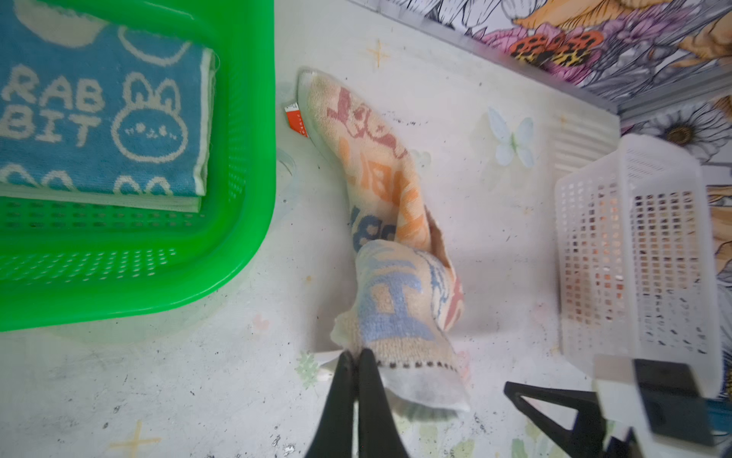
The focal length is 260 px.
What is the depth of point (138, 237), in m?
0.210
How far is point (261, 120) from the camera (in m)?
0.167
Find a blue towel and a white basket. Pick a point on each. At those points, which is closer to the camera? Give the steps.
Blue towel: at (105, 91), depth: about 19.6 cm
White basket: at (614, 320), depth: about 33.4 cm
Comparison: 19.6 < 33.4
Answer: blue towel
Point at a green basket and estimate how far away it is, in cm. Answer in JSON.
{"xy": [92, 261], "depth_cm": 17.1}
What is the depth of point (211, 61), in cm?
21.6
